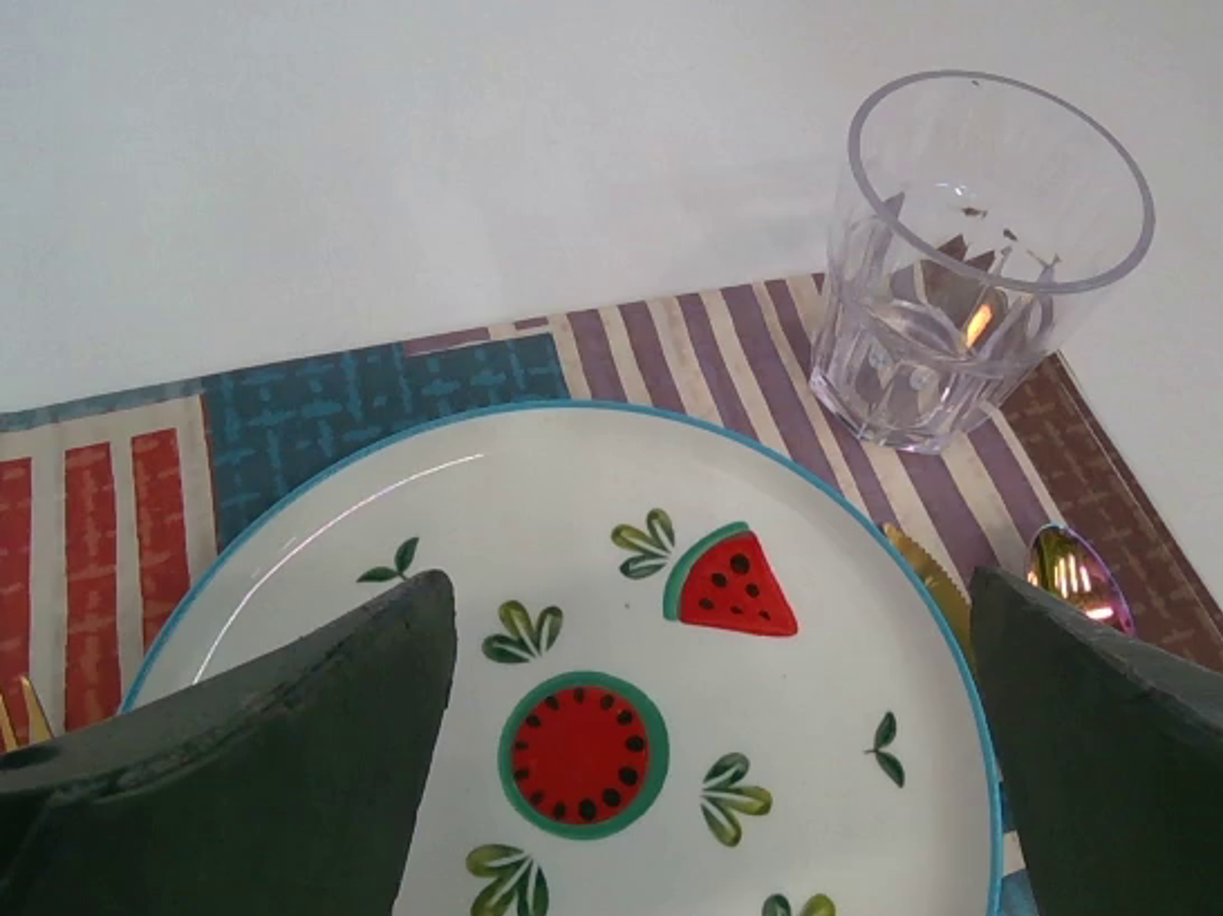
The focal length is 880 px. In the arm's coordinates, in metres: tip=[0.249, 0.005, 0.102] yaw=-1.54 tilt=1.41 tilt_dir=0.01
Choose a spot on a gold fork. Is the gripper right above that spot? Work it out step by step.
Gold fork: pixel (36, 708)
Where the gripper would land: (670, 730)
Offset right in the image ~ -0.156 m
Offset up in the image ~ 0.001 m
Image right, in the arm's axes = (cos(yaw), sin(yaw)) = (cos(-1.54), sin(-1.54)) = (0.031, -1.000)
Image up, in the arm's axes = (-sin(yaw), cos(yaw)) = (1.000, 0.031)
Move = offset right * image right + offset up * image up = -0.156 * (0.031, -1.000) + 0.001 * (1.000, 0.031) = (-0.004, 0.156) m
New position = tip + move = (0.249, 0.005) + (-0.004, 0.156) = (0.245, 0.161) m
Distance to move = sqrt((-0.004)**2 + 0.156**2) = 0.156 m
Lined up (within 0.02 m)? 0.156 >= 0.02, so no
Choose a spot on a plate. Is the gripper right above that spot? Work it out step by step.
Plate: pixel (708, 802)
Where the gripper would land: (670, 730)
Offset right in the image ~ 0.009 m
Offset up in the image ~ -0.018 m
Image right, in the arm's axes = (cos(yaw), sin(yaw)) = (cos(-1.54), sin(-1.54)) = (0.031, -1.000)
Image up, in the arm's axes = (-sin(yaw), cos(yaw)) = (1.000, 0.031)
Move = offset right * image right + offset up * image up = 0.009 * (0.031, -1.000) + (-0.018) * (1.000, 0.031) = (-0.018, -0.010) m
New position = tip + move = (0.249, 0.005) + (-0.018, -0.010) = (0.231, -0.005) m
Distance to move = sqrt((-0.018)**2 + (-0.010)**2) = 0.021 m
Lined up (within 0.02 m)? 0.021 >= 0.02, so no
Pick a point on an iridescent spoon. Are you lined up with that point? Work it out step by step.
Iridescent spoon: pixel (1067, 567)
Where the gripper would land: (670, 730)
Offset right in the image ~ 0.112 m
Offset up in the image ~ 0.047 m
Image right, in the arm's axes = (cos(yaw), sin(yaw)) = (cos(-1.54), sin(-1.54)) = (0.031, -1.000)
Image up, in the arm's axes = (-sin(yaw), cos(yaw)) = (1.000, 0.031)
Move = offset right * image right + offset up * image up = 0.112 * (0.031, -1.000) + 0.047 * (1.000, 0.031) = (0.050, -0.111) m
New position = tip + move = (0.249, 0.005) + (0.050, -0.111) = (0.299, -0.106) m
Distance to move = sqrt(0.050**2 + (-0.111)**2) = 0.122 m
Lined up (within 0.02 m)? 0.122 >= 0.02, so no
